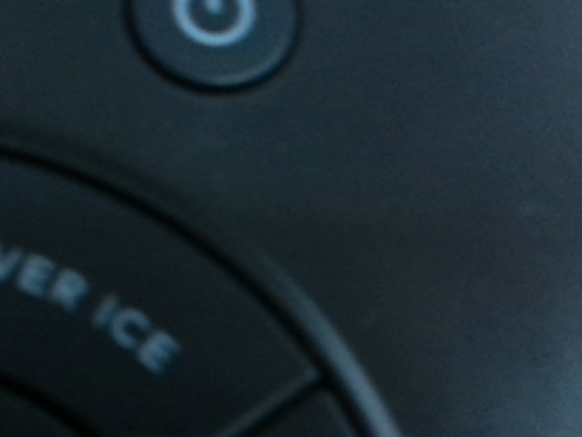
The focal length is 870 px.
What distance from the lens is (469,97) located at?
0.207 ft

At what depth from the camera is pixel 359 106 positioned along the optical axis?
0.06m

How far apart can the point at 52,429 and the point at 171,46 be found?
1.05 inches

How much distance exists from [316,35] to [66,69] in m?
0.02

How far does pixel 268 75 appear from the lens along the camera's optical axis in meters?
0.06

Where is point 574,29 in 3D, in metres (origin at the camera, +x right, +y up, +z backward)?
(0.021, 0.014, -0.066)

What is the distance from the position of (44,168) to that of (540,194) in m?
0.03

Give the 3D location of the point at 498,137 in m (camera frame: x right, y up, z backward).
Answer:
(0.015, 0.006, -0.063)

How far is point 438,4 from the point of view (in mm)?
65

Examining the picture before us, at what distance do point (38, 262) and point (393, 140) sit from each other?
0.03m

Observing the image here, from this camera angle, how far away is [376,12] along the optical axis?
64 mm

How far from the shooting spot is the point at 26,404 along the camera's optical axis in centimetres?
5.2

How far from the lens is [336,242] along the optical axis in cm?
5.9

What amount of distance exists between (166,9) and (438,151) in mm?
22

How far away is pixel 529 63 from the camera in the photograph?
0.212ft

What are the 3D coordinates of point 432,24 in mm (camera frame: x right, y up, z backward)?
(10, 14, -64)

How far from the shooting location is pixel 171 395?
0.05 metres
